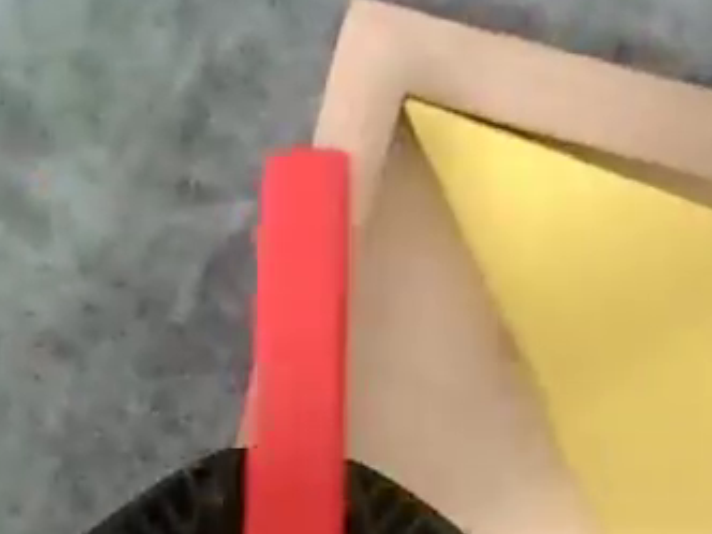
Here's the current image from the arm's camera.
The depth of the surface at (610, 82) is 11.7 centimetres.
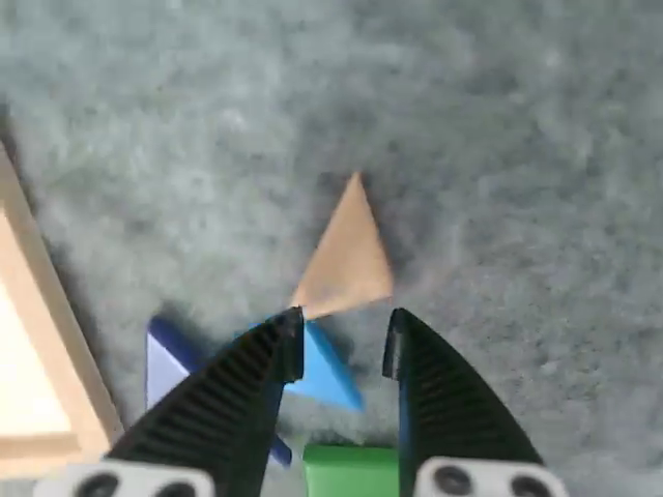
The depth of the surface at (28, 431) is 15.5 centimetres.
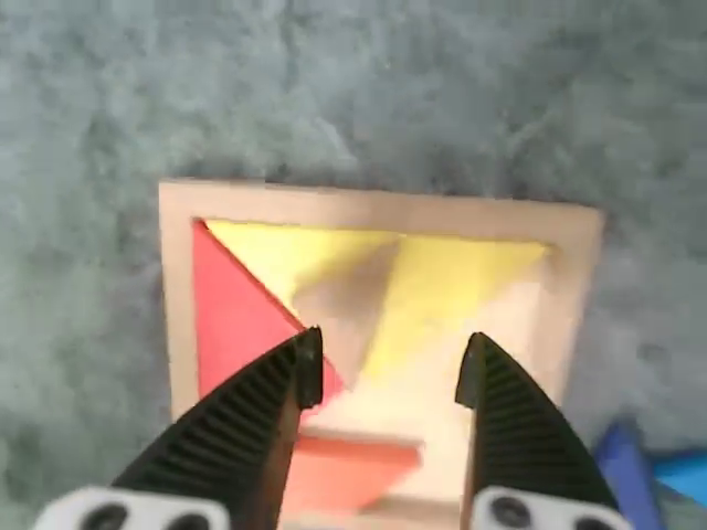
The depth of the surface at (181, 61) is 13.4 centimetres.
